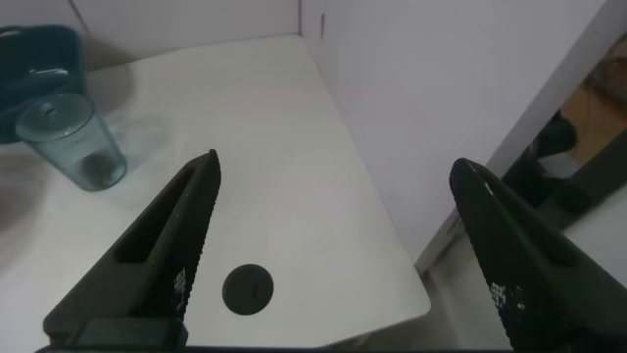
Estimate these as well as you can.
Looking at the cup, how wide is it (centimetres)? 7.7 centimetres
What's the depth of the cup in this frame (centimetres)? 36.2 centimetres
